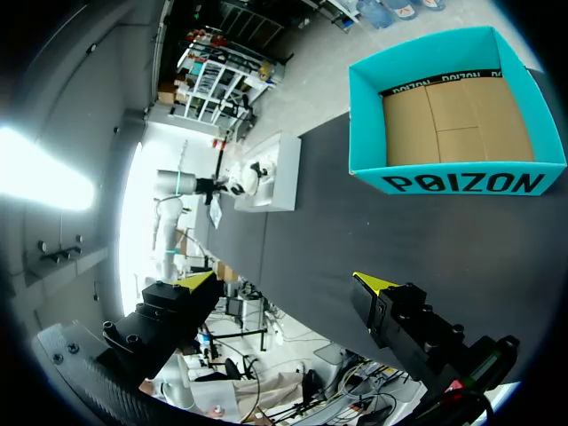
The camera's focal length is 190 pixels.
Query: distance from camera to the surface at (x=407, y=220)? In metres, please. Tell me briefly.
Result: The camera is separated from the surface at (x=407, y=220) by 0.346 m.
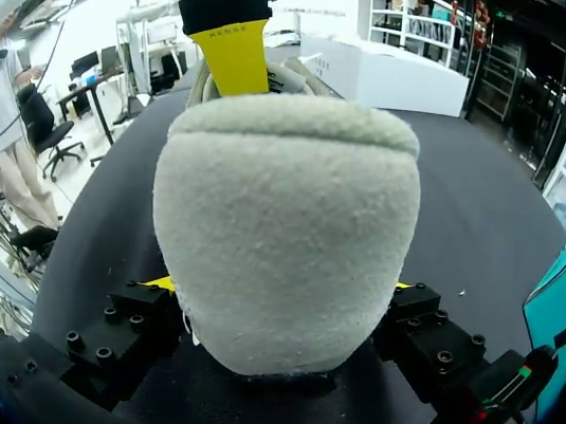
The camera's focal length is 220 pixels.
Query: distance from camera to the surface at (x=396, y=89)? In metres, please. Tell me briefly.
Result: The camera is separated from the surface at (x=396, y=89) by 0.304 m.
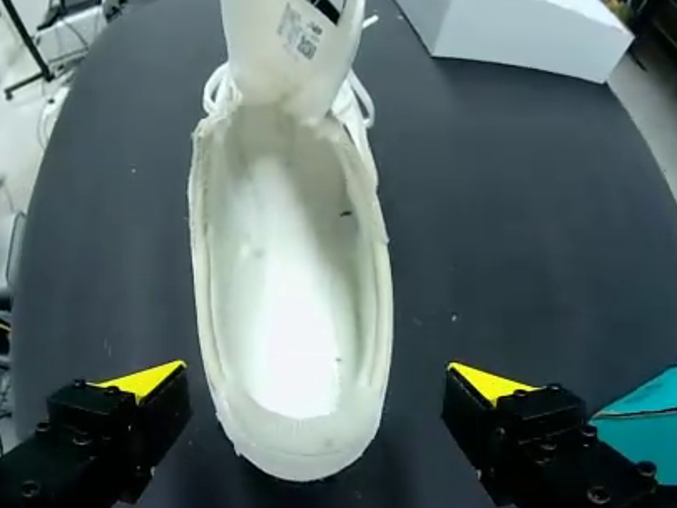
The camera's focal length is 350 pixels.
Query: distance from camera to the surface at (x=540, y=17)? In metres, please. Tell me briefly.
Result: The camera is separated from the surface at (x=540, y=17) by 0.262 m.
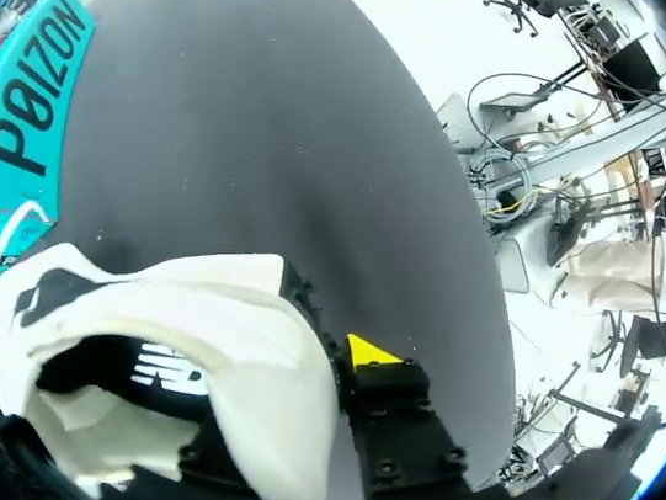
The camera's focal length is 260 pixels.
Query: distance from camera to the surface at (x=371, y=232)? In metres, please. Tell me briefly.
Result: The camera is separated from the surface at (x=371, y=232) by 0.204 m.
